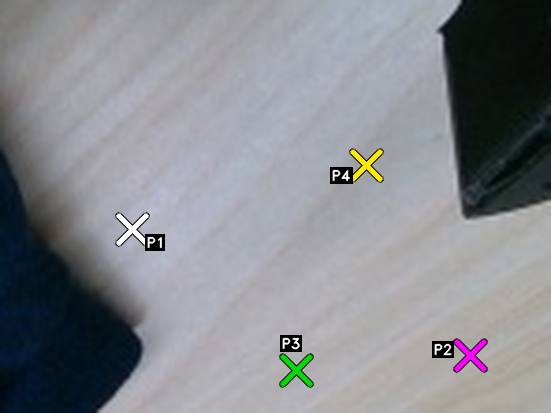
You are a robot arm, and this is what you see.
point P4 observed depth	6.2 in.
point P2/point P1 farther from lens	Point P2.
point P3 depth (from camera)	6.9 in.
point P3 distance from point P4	1.9 in.
